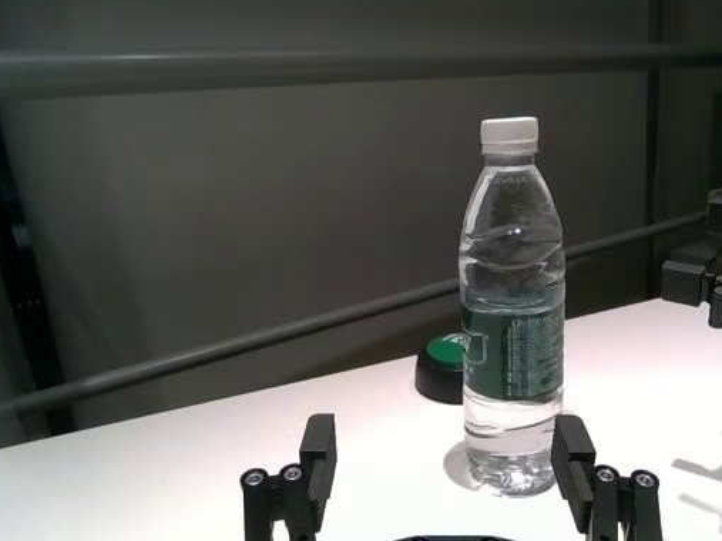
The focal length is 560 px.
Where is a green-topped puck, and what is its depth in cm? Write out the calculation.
Position in the image: (437, 376)
Opposite edges: (438, 400), (440, 336)
Size in the image = √((440 − 438)² + (400 − 336)²) = 64 px
True size ≈ 5.6 cm
Distance = focal length × true size ÷ size in the image = 560 × 5.6 ÷ 64 = 49.0 cm
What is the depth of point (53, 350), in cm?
82.9
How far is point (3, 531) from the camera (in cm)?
34.9
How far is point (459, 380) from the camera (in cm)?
45.7
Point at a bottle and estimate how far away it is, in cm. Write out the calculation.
Position in the image: (510, 252)
Opposite edges: (511, 118), (511, 494)
Size in the image = 494 − 118 = 376 px
True size ≈ 21.7 cm
Distance = focal length × true size ÷ size in the image = 560 × 21.7 ÷ 376 = 32.3 cm
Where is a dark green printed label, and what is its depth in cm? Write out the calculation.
Position in the image: (513, 358)
Opposite edges: (465, 354), (562, 351)
Size in the image = √((562 − 465)² + (354 − 351)²) = 97 px
True size ≈ 5.5 cm
Distance = focal length × true size ÷ size in the image = 560 × 5.5 ÷ 97 = 31.8 cm
